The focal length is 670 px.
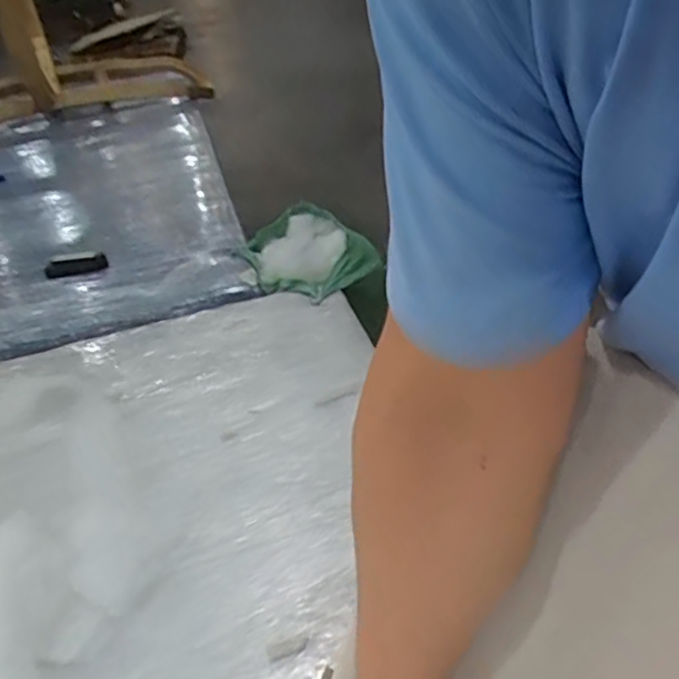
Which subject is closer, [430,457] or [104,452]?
[430,457]

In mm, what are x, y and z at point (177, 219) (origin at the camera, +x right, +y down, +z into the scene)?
(-339, -251, 1398)

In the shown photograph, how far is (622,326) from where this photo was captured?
304mm

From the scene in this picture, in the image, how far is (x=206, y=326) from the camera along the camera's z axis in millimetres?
1055

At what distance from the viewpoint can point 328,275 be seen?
44.19 inches

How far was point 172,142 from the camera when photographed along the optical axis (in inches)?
73.99

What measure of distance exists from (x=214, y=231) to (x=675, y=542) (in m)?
1.174

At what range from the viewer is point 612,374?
351 millimetres

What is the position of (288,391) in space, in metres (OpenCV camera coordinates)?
(-0.069, 0.071, 0.913)

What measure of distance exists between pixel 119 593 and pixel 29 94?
2059 mm

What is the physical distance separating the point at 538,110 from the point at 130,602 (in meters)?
0.610

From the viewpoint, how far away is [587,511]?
0.355 meters

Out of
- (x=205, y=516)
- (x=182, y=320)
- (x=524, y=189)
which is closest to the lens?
(x=524, y=189)

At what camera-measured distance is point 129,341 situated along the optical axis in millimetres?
1047

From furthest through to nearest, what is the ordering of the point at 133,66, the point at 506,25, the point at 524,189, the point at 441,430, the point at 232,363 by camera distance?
the point at 133,66
the point at 232,363
the point at 441,430
the point at 524,189
the point at 506,25

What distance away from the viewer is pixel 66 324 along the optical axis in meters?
1.088

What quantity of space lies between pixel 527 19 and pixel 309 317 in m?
0.858

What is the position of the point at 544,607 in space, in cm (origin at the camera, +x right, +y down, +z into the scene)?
(11.4, 14.9, 37.2)

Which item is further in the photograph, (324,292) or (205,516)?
(324,292)

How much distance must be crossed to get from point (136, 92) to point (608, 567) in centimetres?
223.6

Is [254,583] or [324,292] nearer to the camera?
[254,583]

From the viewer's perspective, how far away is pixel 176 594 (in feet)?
2.193

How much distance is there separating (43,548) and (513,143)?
650mm
